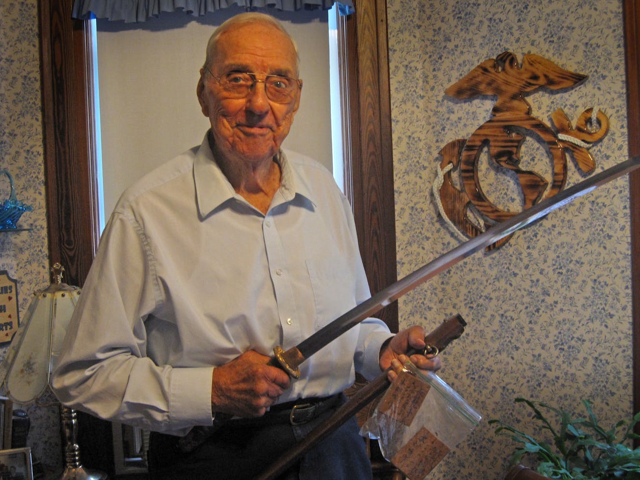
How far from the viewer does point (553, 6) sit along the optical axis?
243 cm

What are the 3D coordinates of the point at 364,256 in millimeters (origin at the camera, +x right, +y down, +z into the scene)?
(197, 72, 2614)

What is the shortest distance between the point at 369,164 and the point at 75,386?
172 centimetres

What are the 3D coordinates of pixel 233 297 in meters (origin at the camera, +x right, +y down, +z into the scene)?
(-0.18, 0.12, 1.22)

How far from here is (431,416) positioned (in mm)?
1125

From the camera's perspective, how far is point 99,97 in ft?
8.47

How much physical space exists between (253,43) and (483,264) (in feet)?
5.46

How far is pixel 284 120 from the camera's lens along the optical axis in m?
1.33

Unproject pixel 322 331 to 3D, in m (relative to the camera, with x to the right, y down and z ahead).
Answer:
(0.01, 0.17, 1.12)

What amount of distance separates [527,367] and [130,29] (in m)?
2.22

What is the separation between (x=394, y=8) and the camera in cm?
262

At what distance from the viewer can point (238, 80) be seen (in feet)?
4.15

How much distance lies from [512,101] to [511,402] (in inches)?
50.1

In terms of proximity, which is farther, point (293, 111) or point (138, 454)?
point (138, 454)

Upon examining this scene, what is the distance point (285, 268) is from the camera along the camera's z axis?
1296 mm

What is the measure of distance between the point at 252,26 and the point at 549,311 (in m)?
1.79

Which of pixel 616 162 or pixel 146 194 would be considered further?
pixel 616 162

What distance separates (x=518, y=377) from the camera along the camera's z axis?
2.53 meters

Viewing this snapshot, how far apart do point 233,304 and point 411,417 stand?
1.36ft

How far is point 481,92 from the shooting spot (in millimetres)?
2541

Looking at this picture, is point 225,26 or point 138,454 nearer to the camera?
point 225,26
